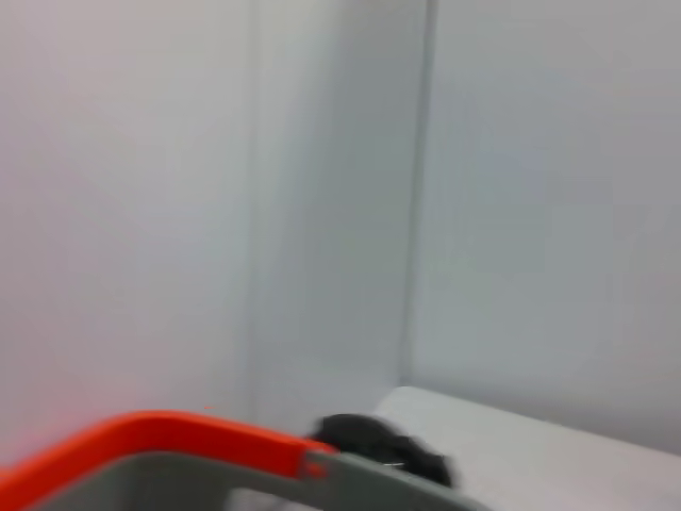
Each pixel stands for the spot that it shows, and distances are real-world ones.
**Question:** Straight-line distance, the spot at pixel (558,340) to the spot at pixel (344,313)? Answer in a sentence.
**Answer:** Going straight from the spot at pixel (558,340) to the spot at pixel (344,313) covers 30.6 cm.

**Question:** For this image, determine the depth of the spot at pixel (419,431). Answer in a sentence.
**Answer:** Seen from the camera, the spot at pixel (419,431) lies at a depth of 79.5 cm.

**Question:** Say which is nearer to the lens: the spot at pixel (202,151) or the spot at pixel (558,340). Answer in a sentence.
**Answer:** Between the spot at pixel (202,151) and the spot at pixel (558,340), the one more in the foreground is the spot at pixel (202,151).

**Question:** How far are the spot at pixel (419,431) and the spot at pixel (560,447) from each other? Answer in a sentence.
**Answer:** The spot at pixel (419,431) and the spot at pixel (560,447) are 16.7 cm apart.

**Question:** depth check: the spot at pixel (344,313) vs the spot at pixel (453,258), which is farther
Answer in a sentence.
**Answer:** As for the spot at pixel (344,313) and the spot at pixel (453,258), the farther away is the spot at pixel (453,258).

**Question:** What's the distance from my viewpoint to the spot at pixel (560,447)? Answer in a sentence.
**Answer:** The camera is separated from the spot at pixel (560,447) by 78.4 cm.

